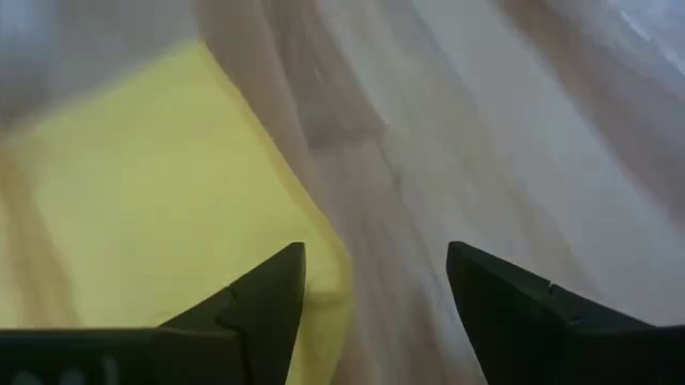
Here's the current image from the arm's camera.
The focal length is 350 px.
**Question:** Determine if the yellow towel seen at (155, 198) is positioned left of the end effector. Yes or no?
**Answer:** yes

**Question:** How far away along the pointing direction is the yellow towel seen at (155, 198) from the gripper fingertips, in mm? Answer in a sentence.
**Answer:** To be level with the yellow towel seen at (155, 198), the gripper must still advance 55 millimetres.

